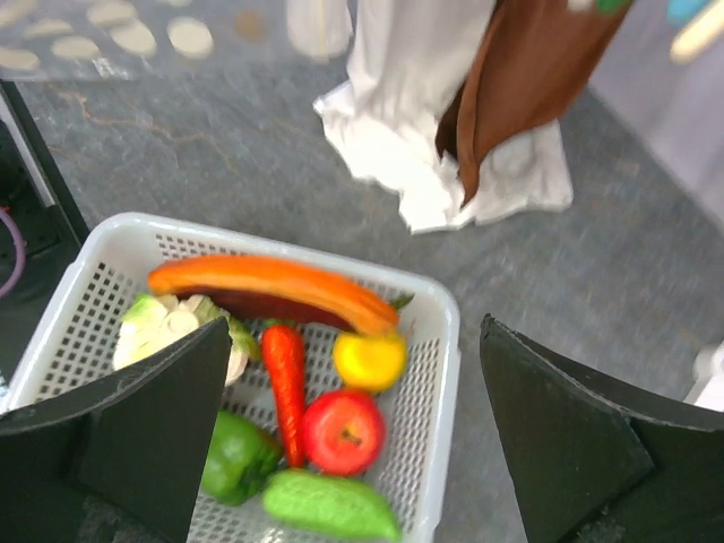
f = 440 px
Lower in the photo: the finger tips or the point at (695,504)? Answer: In the photo, the point at (695,504) appears lower than the finger tips.
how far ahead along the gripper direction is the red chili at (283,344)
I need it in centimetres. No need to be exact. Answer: Still 15 centimetres.
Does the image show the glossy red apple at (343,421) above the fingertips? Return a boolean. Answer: False.
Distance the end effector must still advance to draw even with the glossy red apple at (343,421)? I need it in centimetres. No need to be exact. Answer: Around 7 centimetres to go.
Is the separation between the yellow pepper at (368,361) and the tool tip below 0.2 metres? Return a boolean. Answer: false
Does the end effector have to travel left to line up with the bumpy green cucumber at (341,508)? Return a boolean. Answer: true
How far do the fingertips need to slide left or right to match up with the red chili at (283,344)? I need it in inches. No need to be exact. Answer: 3 inches left, approximately.
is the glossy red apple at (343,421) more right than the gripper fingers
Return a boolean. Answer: false
